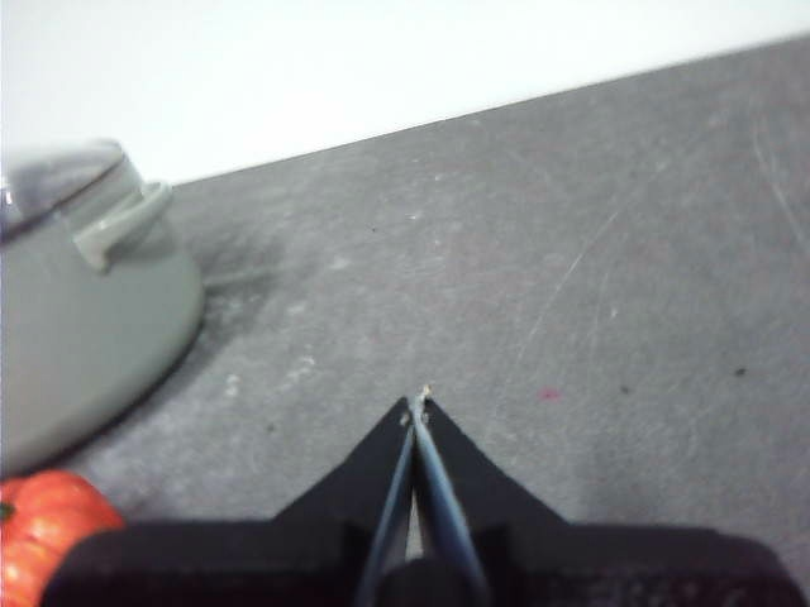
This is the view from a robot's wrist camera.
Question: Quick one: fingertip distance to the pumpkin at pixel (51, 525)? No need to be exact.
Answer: Around 8 inches, I'd say.

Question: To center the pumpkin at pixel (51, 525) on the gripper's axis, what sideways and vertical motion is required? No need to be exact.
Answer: Move the gripper 6 inches to the left and 4 inches down.

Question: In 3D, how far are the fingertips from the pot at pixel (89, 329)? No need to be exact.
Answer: roughly 11 inches

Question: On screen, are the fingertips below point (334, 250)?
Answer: Yes.

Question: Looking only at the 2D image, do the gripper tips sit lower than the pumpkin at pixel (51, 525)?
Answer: No.

